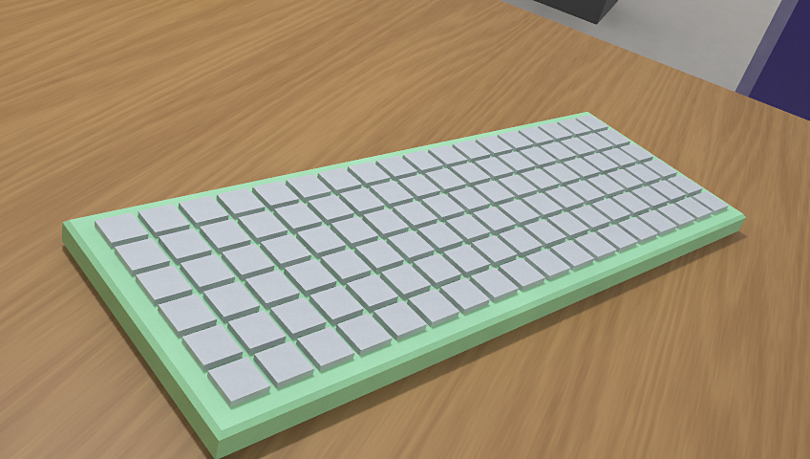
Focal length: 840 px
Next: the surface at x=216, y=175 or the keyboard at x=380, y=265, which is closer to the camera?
Looks like the keyboard at x=380, y=265.
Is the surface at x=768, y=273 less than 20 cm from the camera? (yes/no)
no
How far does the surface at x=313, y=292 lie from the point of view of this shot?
34.7 cm, roughly.
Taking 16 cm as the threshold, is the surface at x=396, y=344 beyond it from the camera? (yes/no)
yes
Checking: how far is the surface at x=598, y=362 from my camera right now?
Its depth is about 37.8 cm.
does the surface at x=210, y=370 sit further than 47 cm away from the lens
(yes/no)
no
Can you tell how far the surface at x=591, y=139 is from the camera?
That's 52.9 cm.
